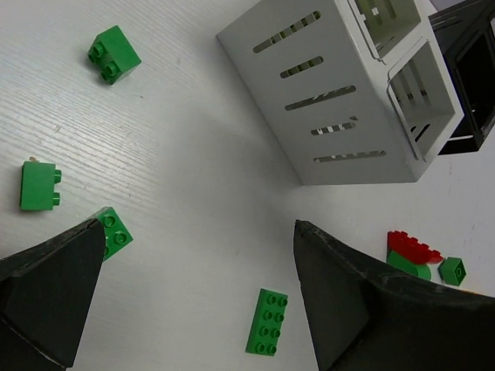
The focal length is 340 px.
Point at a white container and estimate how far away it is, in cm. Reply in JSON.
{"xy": [337, 58], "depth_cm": 26.0}
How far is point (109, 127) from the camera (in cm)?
28.1
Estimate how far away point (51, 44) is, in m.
0.260
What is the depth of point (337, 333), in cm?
9.8
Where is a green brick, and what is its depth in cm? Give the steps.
Position in the image: (265, 326)
Edge pixels: (260, 353), (274, 291)
Span in the image = √((274 - 260)² + (353 - 291)²) = 64 px
Actual span ≈ 6.2 cm
Depth = focal length × actual span / span in the image = 340 × 6.2 / 64 = 32.9 cm
